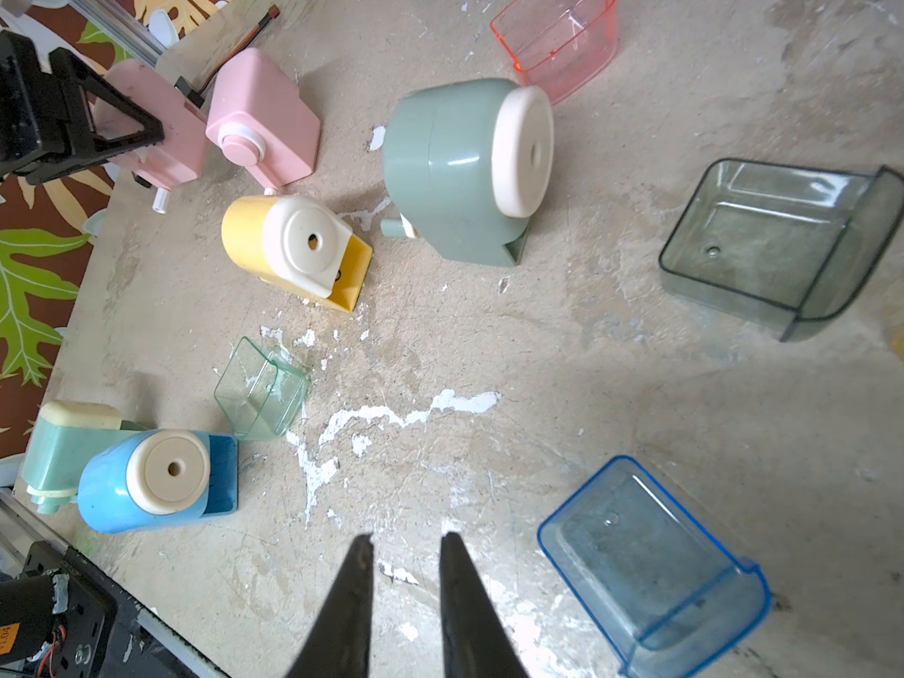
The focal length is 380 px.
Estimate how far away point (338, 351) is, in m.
0.277
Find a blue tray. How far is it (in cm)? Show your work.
Location: (650, 564)
Endpoints: (596, 625), (702, 526)
Apparent size = sqrt((702 - 596)^2 + (625 - 526)^2) = 145 px
Real size: about 5.8 cm
Distance from the camera = focal length * real size / apparent size = 380 * 5.8 / 145 = 15.2 cm
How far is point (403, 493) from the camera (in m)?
0.222
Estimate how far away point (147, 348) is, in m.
0.430
